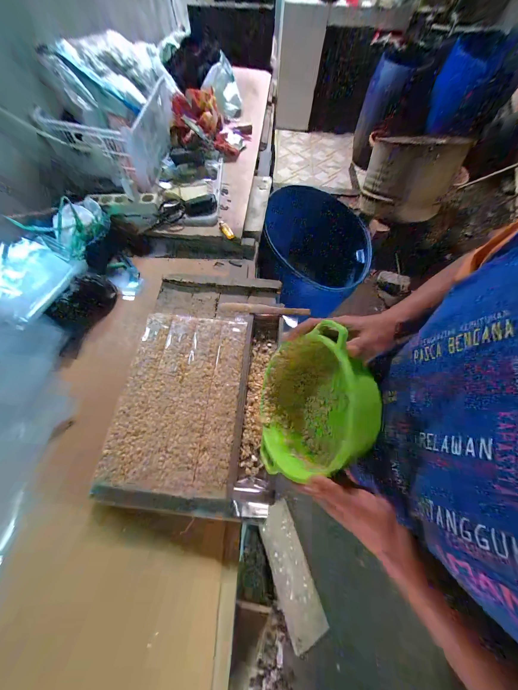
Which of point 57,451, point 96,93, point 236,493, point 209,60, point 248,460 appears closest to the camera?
point 236,493

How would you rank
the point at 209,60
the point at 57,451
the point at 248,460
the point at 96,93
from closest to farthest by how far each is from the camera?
the point at 248,460
the point at 57,451
the point at 96,93
the point at 209,60

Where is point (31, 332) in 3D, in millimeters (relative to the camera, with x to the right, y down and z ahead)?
(-566, -31, 567)

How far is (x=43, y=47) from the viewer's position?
0.618 meters

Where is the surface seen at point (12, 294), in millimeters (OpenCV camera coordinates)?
(-625, -128, 580)

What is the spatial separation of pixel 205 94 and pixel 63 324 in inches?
37.36

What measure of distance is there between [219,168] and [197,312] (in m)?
0.700

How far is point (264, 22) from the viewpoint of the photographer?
1.362m

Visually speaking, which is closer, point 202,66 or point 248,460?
point 248,460

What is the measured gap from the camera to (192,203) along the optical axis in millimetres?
767

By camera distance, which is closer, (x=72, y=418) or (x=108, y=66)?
(x=72, y=418)

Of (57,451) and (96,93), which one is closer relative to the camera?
(57,451)

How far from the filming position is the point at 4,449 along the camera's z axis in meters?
0.503

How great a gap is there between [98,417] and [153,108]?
0.980m

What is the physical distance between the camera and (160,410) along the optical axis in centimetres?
47.6

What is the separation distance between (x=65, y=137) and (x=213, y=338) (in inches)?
30.13

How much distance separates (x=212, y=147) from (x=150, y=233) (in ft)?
1.453

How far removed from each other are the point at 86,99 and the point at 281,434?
1051 mm

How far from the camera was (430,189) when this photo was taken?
2.111 ft

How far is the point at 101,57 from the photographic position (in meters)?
0.694

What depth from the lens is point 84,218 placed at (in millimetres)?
633

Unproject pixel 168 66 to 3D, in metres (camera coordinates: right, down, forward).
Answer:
(-0.425, -1.305, 1.067)

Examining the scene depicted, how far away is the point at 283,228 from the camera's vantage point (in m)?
0.886
